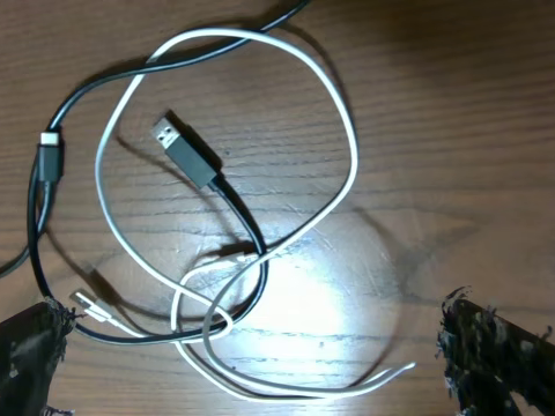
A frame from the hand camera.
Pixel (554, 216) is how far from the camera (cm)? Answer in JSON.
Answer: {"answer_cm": 18.9}
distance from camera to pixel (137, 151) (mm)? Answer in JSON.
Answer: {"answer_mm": 193}
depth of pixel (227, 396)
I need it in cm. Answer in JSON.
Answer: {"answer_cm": 24.2}
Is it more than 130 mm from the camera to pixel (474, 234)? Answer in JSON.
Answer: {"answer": true}
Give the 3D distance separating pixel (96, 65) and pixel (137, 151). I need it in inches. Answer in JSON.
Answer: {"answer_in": 1.8}
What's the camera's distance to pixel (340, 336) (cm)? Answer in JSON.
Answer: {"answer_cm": 22.1}
